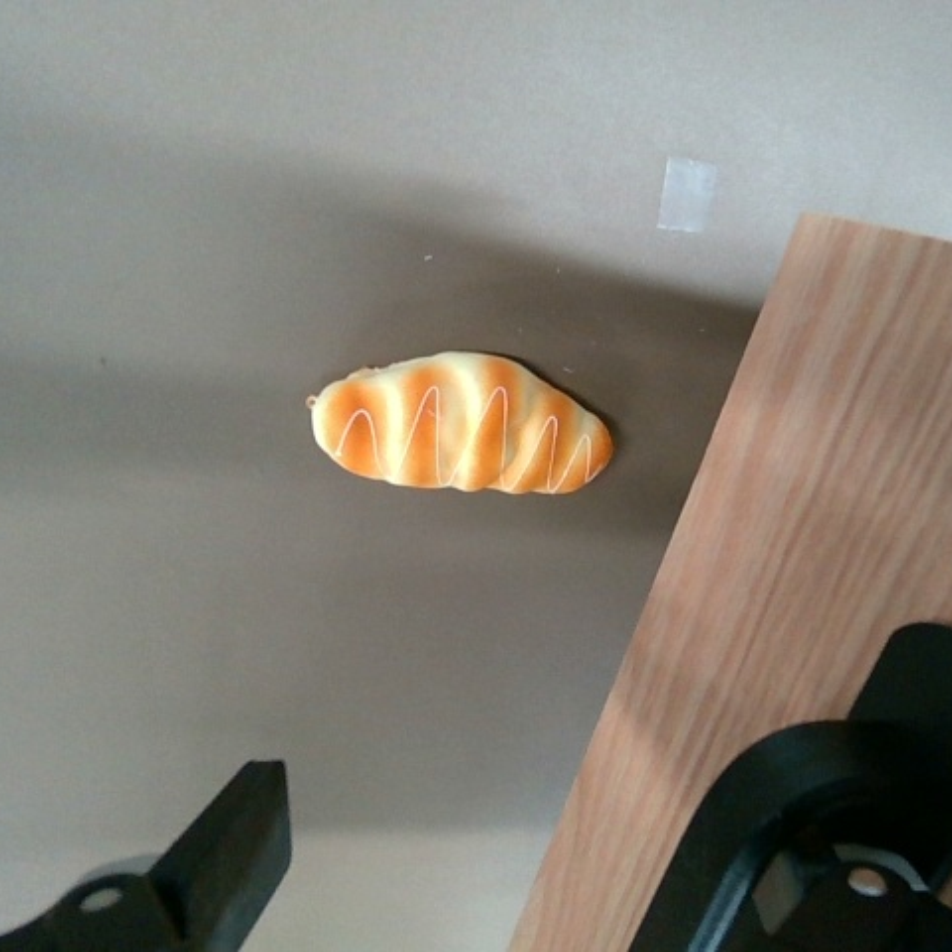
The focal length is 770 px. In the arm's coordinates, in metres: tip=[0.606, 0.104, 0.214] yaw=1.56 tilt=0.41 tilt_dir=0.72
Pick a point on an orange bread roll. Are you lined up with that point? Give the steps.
Orange bread roll: pixel (463, 423)
Where the gripper would land: (414, 430)
Gap right in the image ≈ 0.020 m
Gap up in the image ≈ 0.000 m
Image right, in the arm's axes = (cos(yaw), sin(yaw)) = (cos(1.56), sin(1.56)) = (0.011, 1.000)
Image up, in the arm's axes = (-sin(yaw), cos(yaw)) = (-1.000, 0.011)
Move = gap right * image right + gap up * image up = 0.020 * (0.011, 1.000) + 0.000 * (-1.000, 0.011) = (0.000, 0.020) m
New position = tip + move = (0.606, 0.104) + (0.000, 0.020) = (0.606, 0.124) m
Length of the move = sqrt(0.000^2 + 0.020^2) = 0.02000 m
Lined up (within 0.02 m)? 0.02000 >= 0.02, so no
